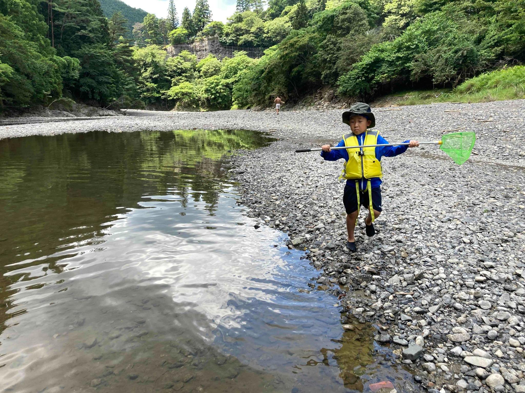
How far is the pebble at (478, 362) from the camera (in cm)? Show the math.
Edges: (464, 358), (492, 364)
Real span ≈ 27.6 cm
Apparent span = √((492 - 464)² + (364 - 358)²) = 29 px
Focal length ≈ 320 px
Depth = focal length × real span / apparent span = 320 × 27.6 / 29 = 304.6 cm
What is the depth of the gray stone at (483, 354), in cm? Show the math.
Edges: (472, 352), (491, 357)
Real span ≈ 20.2 cm
Apparent span = √((491 - 472)² + (357 - 352)²) = 20 px
Depth = focal length × real span / apparent span = 320 × 20.2 / 20 = 323.2 cm
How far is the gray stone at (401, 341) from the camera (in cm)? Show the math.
Edges: (392, 338), (408, 344)
Real span ≈ 18.6 cm
Apparent span = √((408 - 392)² + (344 - 338)²) = 17 px
Depth = focal length × real span / apparent span = 320 × 18.6 / 17 = 350.1 cm
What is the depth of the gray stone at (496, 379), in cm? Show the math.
Edges: (485, 382), (503, 378)
Real span ≈ 16.9 cm
Apparent span = √((503 - 485)² + (382 - 378)²) = 18 px
Depth = focal length × real span / apparent span = 320 × 16.9 / 18 = 300.4 cm
